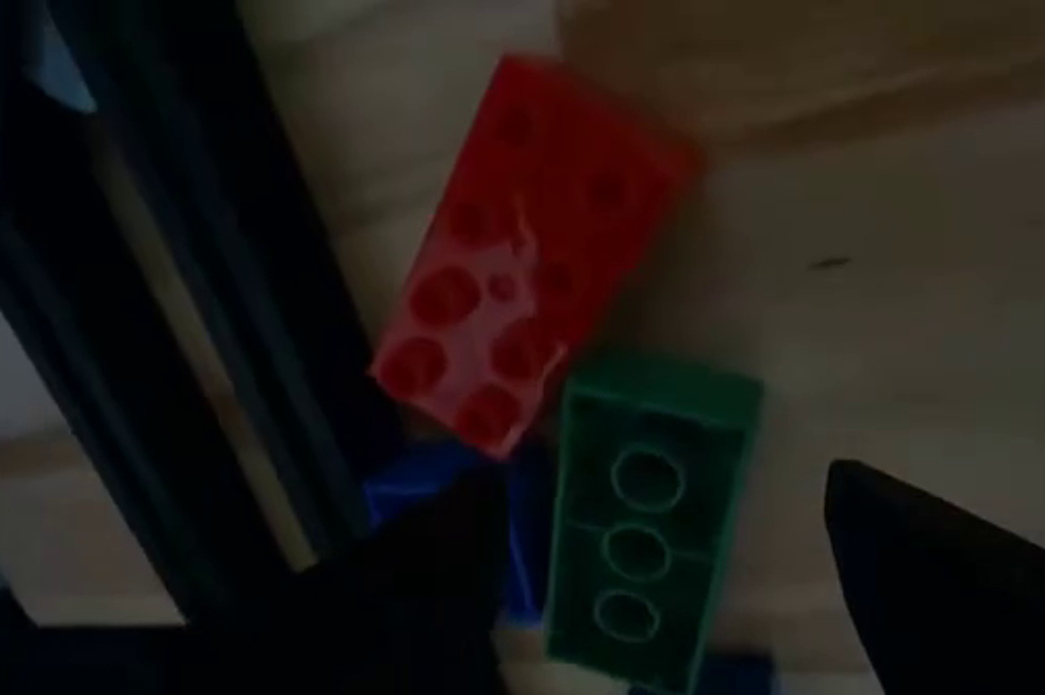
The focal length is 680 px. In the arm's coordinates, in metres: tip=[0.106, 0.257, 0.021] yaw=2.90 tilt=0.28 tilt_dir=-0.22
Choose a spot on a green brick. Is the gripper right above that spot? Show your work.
Green brick: pixel (658, 413)
Going straight down, the gripper lands at: (683, 479)
Error right in the picture: about -0.005 m
Error up in the picture: about 0.011 m
Picture right, in the arm's axes = (cos(yaw), sin(yaw)) = (cos(2.90), sin(2.90)) = (-0.971, 0.239)
Picture up, in the arm's axes = (-sin(yaw), cos(yaw)) = (-0.239, -0.971)
Move = error right * picture right + error up * picture up = -0.005 * (-0.971, 0.239) + 0.011 * (-0.239, -0.971) = (0.002, -0.012) m
Goal = tip + move = (0.106, 0.257) + (0.002, -0.012) = (0.108, 0.245) m
Distance to move = sqrt(0.002^2 + (-0.012)^2) = 0.012 m
Lined up (within 0.02 m)? 0.012 < 0.02, so yes
